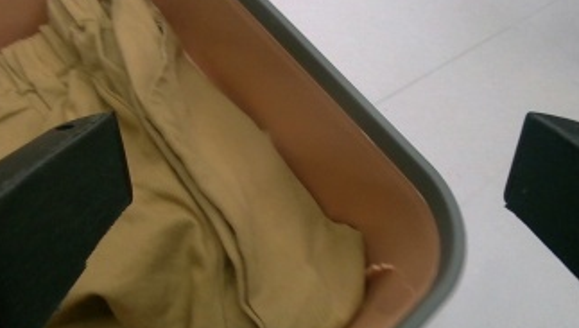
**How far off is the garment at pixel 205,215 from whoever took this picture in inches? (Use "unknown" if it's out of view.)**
6.3 inches

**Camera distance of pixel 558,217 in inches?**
3.0 inches

